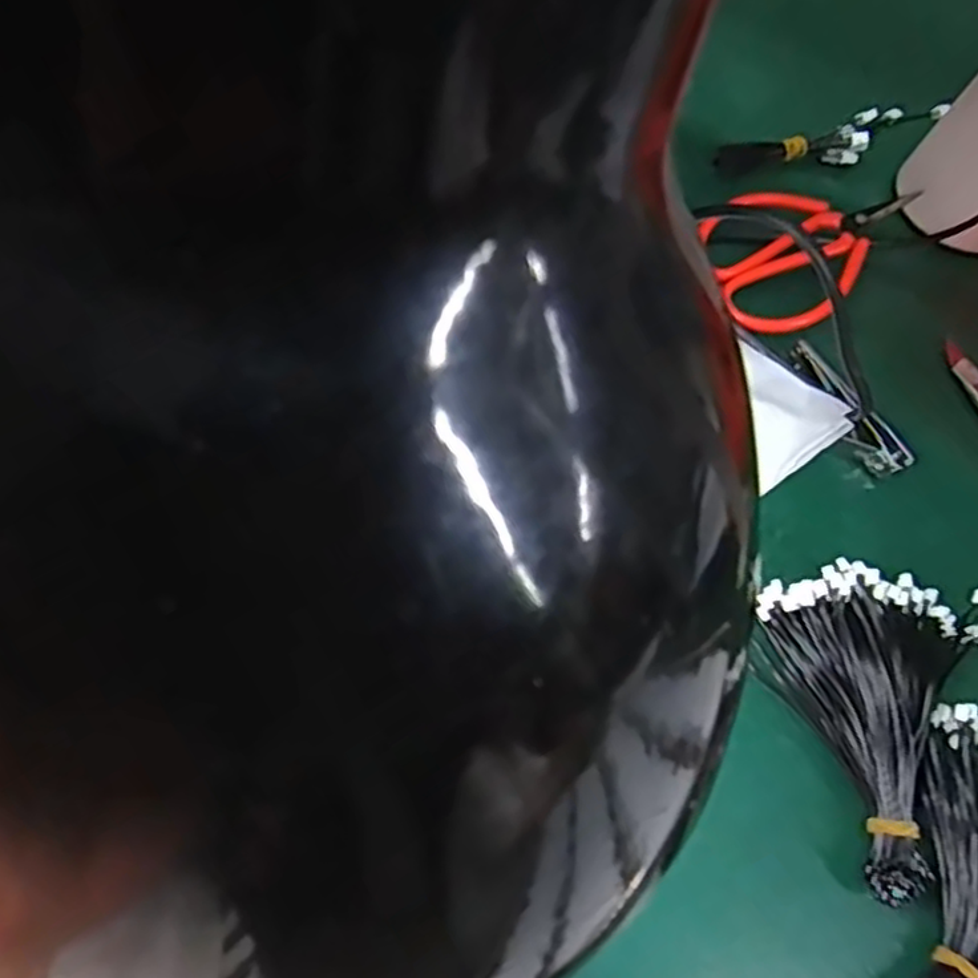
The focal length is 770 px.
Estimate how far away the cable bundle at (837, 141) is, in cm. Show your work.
Edges: (716, 169), (949, 109)
Physical size ≈ 13.3 cm
Size in the image = √((949 − 716)² + (169 − 109)²) = 241 px
Depth = focal length × physical size / size in the image = 770 × 13.3 / 241 = 42.5 cm
